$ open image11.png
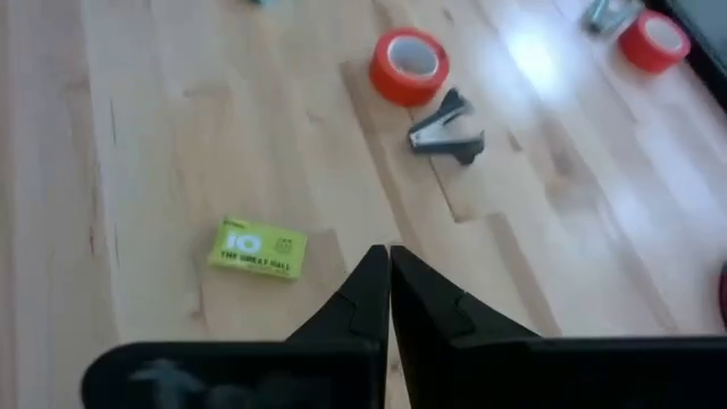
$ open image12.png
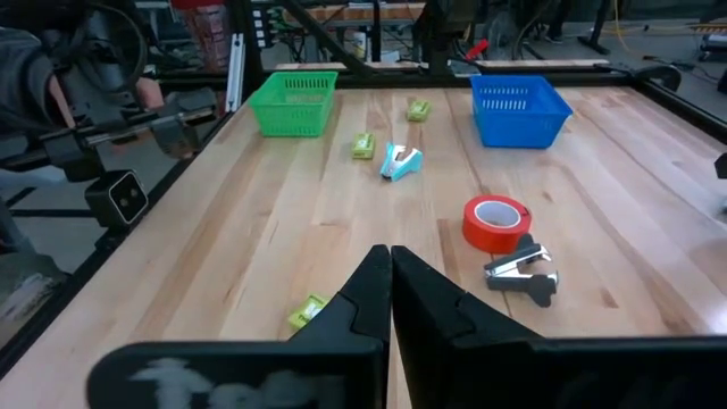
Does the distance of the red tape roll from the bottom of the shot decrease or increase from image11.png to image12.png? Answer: Decrease.
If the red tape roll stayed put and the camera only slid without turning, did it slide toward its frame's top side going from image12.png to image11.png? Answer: No.
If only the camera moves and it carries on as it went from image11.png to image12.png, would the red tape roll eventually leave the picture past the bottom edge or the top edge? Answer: The bottom edge.
